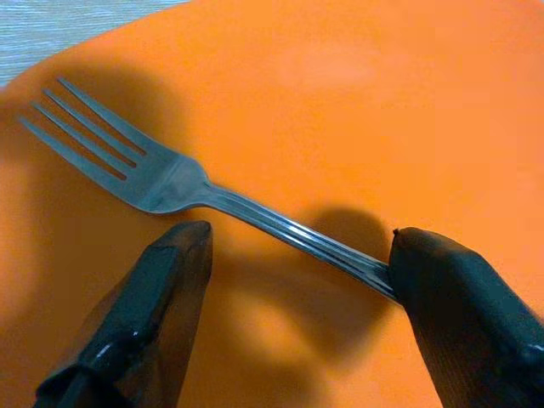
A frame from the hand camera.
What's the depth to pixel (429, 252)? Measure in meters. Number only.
0.081
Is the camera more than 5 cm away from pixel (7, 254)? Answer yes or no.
Yes.
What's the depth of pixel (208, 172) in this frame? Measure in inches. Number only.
4.6
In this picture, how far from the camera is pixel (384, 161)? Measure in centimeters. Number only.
12.2
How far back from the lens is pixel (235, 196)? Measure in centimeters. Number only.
11.2
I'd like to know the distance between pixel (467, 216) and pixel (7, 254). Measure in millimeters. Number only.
146
